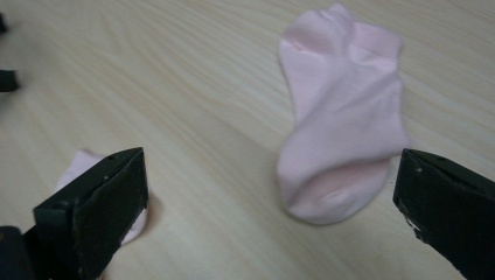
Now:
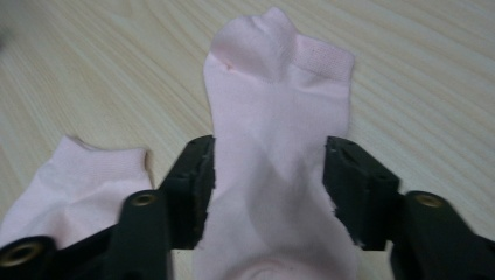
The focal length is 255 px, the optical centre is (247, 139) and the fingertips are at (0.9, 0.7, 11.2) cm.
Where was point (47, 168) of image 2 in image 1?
[68, 175]
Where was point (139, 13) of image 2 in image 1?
[127, 50]
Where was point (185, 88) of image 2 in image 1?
[166, 105]
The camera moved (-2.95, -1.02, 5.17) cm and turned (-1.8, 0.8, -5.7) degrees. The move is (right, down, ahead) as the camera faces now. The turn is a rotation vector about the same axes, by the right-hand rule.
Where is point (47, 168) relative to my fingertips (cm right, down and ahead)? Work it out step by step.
Same point in image 1: (68, 175)
Lens distortion: small
With the camera's turn undone = (68, 175) rotated by (1.8, -0.8, 5.7) degrees = (61, 149)
Parallax in y = 149 - 168 = -19 px
Pixels from centre = 149 - 139 = 10 px
Depth = (focal length · move down - pixels from centre · move ahead) / parallax = (255 · (-1.02) - 10 · 5.17) / (-19) = (-260.1 - 51.7) / (-19) = -311.8 / (-19) = 16.4 cm
Right of the camera = (x - centre x) · depth / focal length = (47 - 247) · 16.4 / 255 = -12.9 cm
Down from the camera = (y - centre y) · depth / focal length = (168 - 139) · 16.4 / 255 = 1.9 cm
Offset = (right, down, depth) - fingertips = (-12.9, 1.9, 16.4) - (0.9, 0.7, 11.2) = (-13.8, 1.2, 5.2) cm
Between the fingers? no
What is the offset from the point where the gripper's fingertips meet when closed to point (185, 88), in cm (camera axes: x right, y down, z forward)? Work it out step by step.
Same point in image 1: (166, 105)
Lens distortion: small
With the camera's turn undone = (166, 105) rotated by (1.8, -0.8, 5.7) degrees = (166, 89)
Parallax in x = 166 - 185 = -19 px
Pixels from centre = 166 - 247 = -81 px
Depth = (focal length · move right - pixels from centre · move ahead) / parallax = (255 · (-2.95) - (-81) · 5.17) / (-19) = (-752.25 - (-418.77)) / (-19) = -333.48 / (-19) = 17.6 cm
Right of the camera = (x - centre x) · depth / focal length = (185 - 247) · 17.6 / 255 = -4.3 cm
Down from the camera = (y - centre y) · depth / focal length = (88 - 139) · 17.6 / 255 = -3.5 cm
Offset = (right, down, depth) - fingertips = (-4.3, -3.5, 17.6) - (0.9, 0.7, 11.2) = (-5.2, -4.2, 6.4) cm
Between the fingers? no
